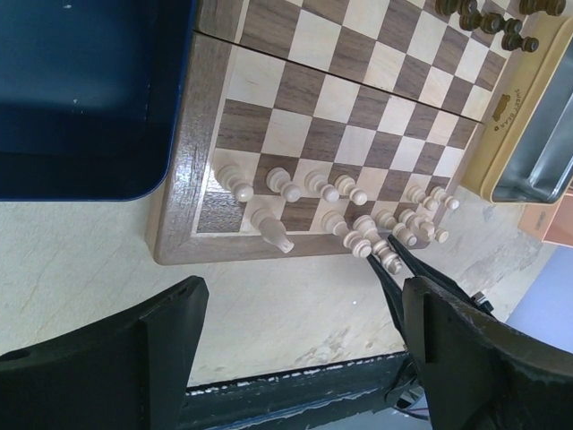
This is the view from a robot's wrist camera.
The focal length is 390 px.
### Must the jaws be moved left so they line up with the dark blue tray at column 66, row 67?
yes

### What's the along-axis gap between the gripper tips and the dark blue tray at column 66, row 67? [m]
0.100

